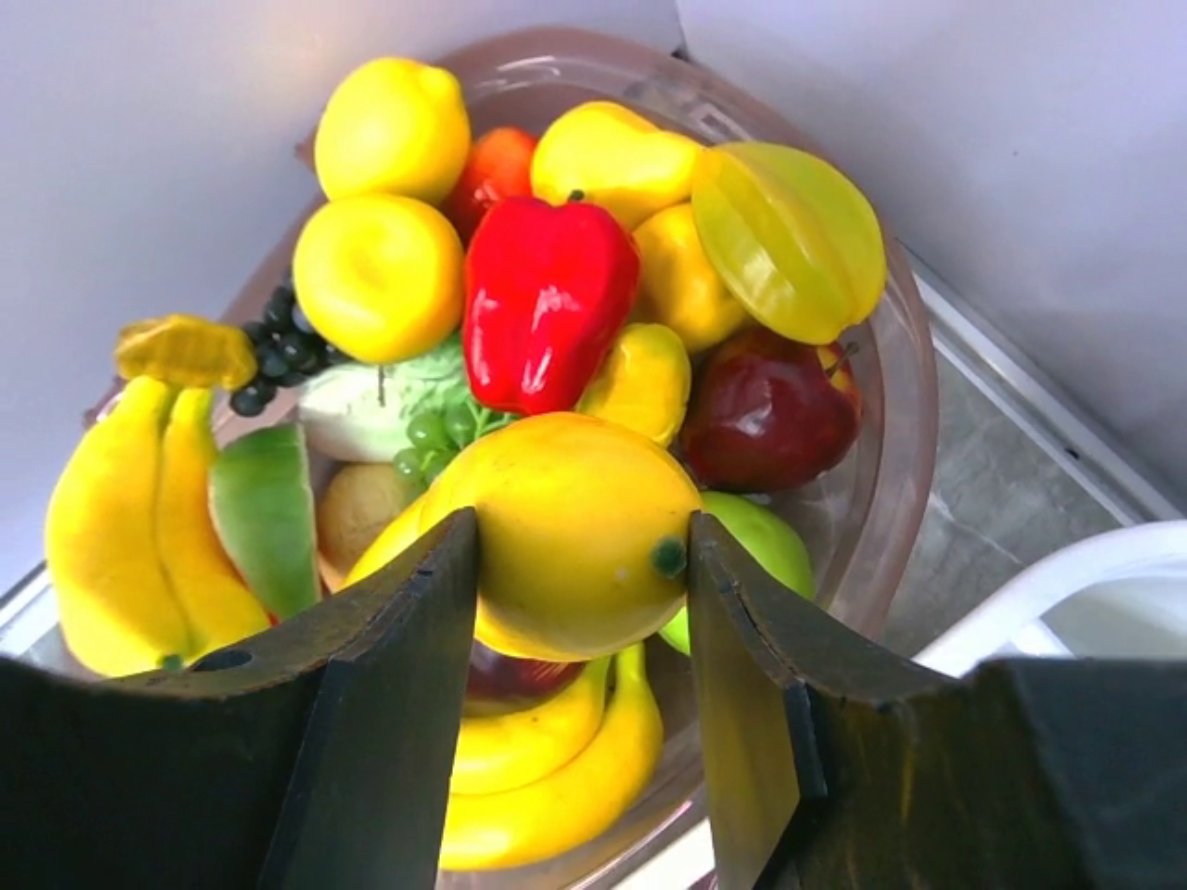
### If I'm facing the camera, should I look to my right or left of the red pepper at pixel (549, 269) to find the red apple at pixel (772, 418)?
left

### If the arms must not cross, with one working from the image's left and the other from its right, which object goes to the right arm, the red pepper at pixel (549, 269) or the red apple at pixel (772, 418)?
the red apple

